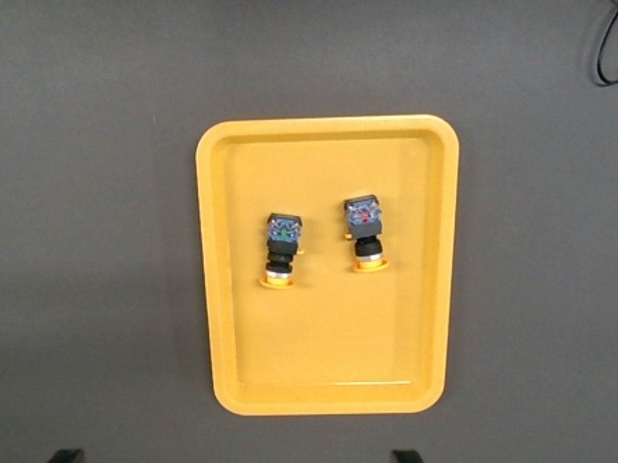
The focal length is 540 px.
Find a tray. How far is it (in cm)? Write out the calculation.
Position in the image: (329, 349)
Edge pixels: (326, 118), (334, 414)
Span in the image = √((334 - 326)² + (414 - 118)²) = 296 px
Physical span ≈ 33.3 cm
Distance = focal length · physical span / span in the image = 540 · 33.3 / 296 = 60.8 cm
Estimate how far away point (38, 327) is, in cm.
64.9
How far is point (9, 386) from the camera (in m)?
0.674
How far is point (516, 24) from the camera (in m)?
0.530
